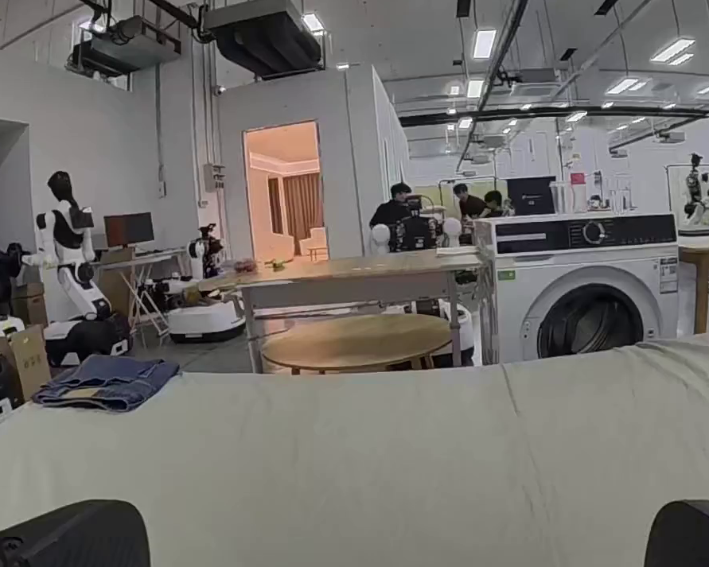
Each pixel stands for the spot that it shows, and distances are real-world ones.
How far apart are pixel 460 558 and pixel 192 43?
6.743 metres

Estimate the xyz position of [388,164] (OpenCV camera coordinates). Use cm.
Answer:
(49.6, -178.0, 658.3)

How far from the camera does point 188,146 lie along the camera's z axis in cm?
571.0

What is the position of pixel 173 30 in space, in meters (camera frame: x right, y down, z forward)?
(-2.536, -3.449, 5.324)

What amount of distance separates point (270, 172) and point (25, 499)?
6895mm

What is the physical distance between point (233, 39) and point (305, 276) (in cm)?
467.4

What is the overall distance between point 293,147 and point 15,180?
4016mm

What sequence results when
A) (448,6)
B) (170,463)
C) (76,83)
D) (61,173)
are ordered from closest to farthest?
(170,463)
(61,173)
(76,83)
(448,6)

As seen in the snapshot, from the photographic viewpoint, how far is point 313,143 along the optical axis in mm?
6670

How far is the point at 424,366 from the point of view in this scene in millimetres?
1644

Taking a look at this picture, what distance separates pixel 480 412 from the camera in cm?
66.2

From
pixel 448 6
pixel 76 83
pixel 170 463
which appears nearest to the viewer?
pixel 170 463

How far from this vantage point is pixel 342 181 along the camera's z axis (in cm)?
621.0

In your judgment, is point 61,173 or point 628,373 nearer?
point 628,373

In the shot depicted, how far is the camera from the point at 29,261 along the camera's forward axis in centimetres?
304.1

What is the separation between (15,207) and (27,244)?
437mm

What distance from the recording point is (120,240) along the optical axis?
15.517 feet

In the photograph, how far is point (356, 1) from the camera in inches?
297.37

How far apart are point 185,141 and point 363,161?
8.111 ft

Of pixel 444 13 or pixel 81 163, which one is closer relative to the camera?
pixel 81 163

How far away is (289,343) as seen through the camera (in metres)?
1.794

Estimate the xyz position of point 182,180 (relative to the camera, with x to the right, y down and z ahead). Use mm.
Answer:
(-2327, -1373, 5760)

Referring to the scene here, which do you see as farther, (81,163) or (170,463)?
(81,163)
